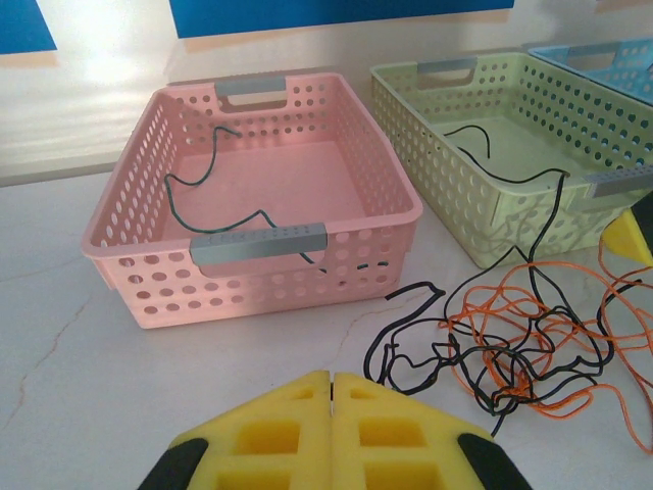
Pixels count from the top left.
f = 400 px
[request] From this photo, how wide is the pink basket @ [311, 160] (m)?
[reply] 0.21 m.
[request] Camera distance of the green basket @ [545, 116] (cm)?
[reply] 48 cm.
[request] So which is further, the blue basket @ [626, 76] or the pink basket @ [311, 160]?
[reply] The blue basket.
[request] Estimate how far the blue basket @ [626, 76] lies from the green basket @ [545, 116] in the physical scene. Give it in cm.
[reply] 19 cm.
